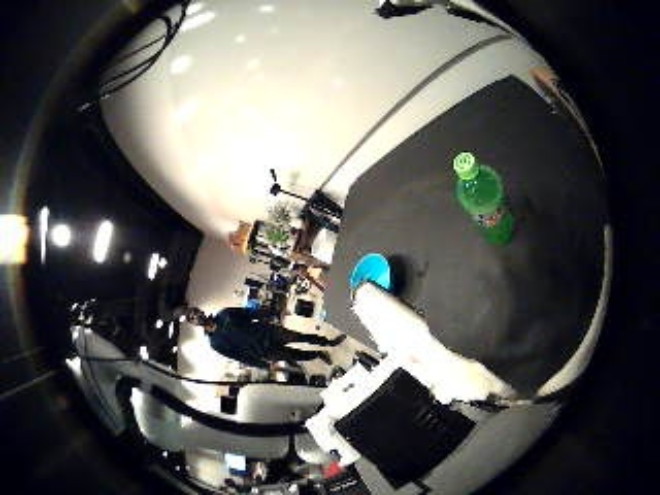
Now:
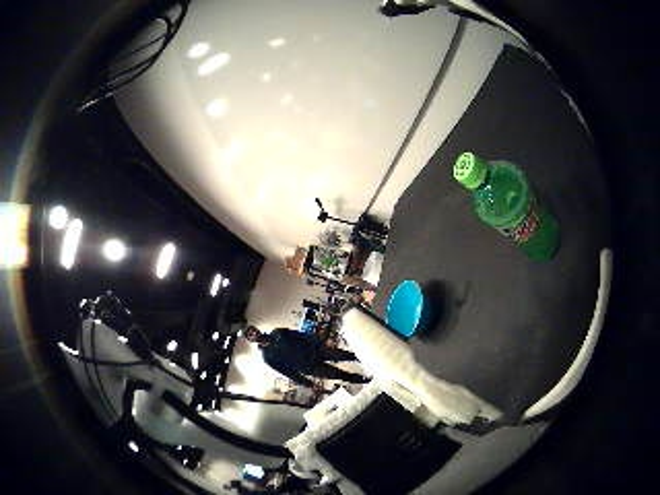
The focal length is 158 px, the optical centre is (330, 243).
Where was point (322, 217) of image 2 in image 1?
[274, 190]
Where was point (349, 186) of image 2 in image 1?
[307, 161]
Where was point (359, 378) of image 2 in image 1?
[311, 355]
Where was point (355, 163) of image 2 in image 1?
[320, 138]
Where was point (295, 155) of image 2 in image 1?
[257, 119]
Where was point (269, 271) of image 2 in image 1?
[207, 248]
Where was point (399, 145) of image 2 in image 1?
[368, 128]
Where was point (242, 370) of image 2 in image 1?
[189, 356]
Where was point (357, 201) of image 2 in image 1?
[313, 176]
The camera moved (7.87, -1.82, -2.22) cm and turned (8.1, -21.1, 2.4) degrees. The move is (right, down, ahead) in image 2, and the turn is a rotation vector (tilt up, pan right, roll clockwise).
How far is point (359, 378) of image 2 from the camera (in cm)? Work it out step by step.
Same point in image 1: (311, 355)
Lens distortion: too large to triangulate
Depth by eye ~ 175.5 cm
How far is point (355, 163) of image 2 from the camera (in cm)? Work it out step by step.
Same point in image 1: (320, 138)
Lens distortion: too large to triangulate
Depth by eye ~ 87.4 cm
